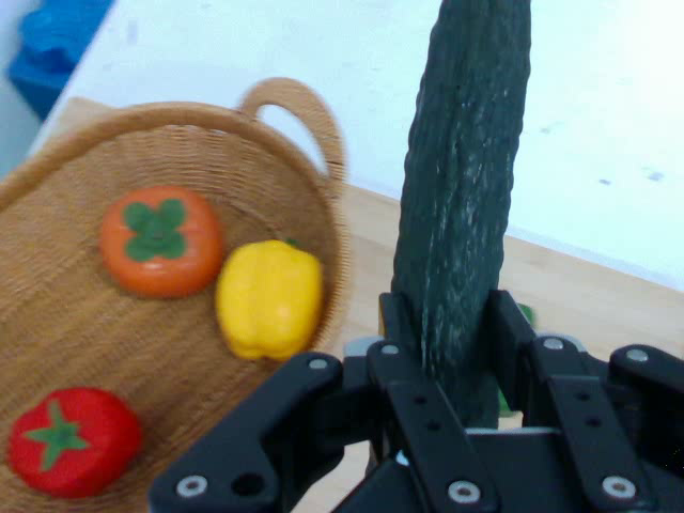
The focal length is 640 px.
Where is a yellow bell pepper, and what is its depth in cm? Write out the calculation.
Location: (269, 297)
Opposite edges: (265, 357), (273, 240)
Size in pixels = √((273 − 265)² + (357 − 240)²) = 117 px
Physical size ≈ 8.4 cm
Distance from the camera = focal length × physical size ÷ size in pixels = 640 × 8.4 ÷ 117 = 45.9 cm
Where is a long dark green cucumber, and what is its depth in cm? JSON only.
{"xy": [465, 191], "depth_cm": 17.7}
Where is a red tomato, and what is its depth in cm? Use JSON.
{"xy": [65, 440], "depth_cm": 41.6}
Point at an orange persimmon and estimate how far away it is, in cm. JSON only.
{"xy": [161, 243], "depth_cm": 46.7}
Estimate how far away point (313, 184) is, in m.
0.483
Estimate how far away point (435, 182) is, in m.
0.179
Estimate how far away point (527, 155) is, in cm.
58.9
